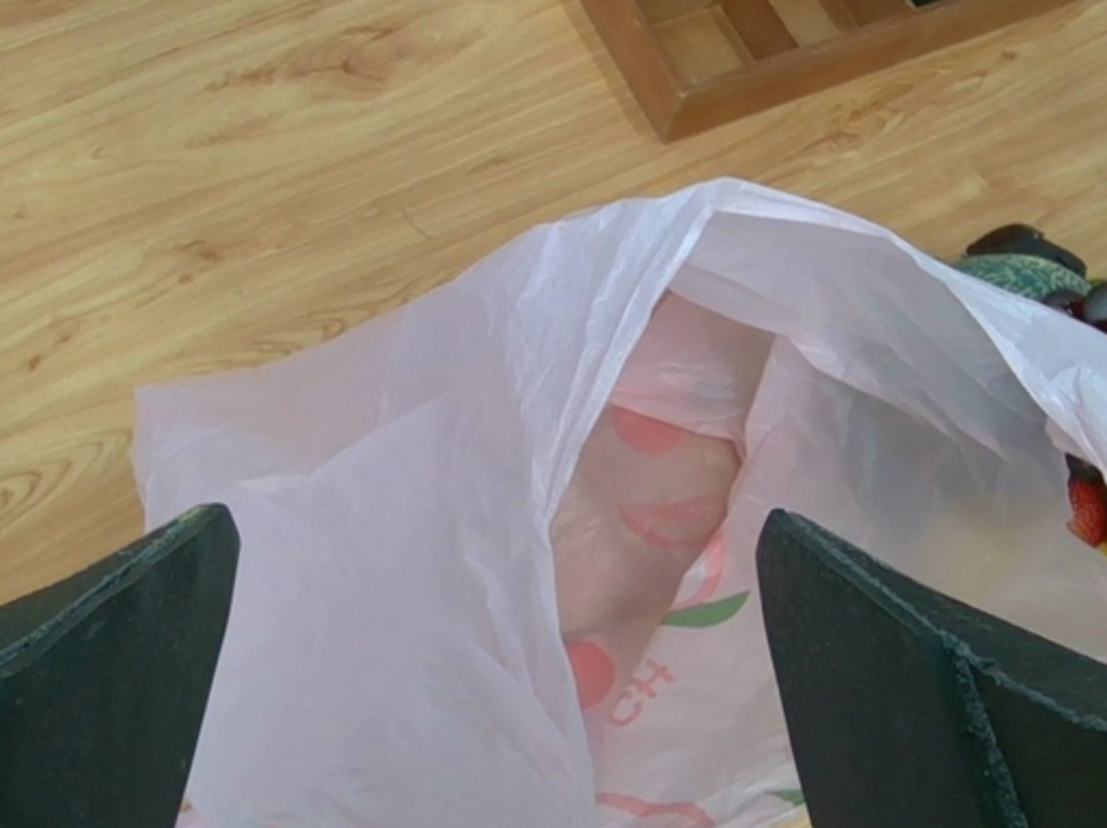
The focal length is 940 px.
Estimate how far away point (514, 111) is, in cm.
60.1
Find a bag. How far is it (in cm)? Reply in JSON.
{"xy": [503, 468], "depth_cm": 25.8}
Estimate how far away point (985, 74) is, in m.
0.632
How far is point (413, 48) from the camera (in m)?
0.614
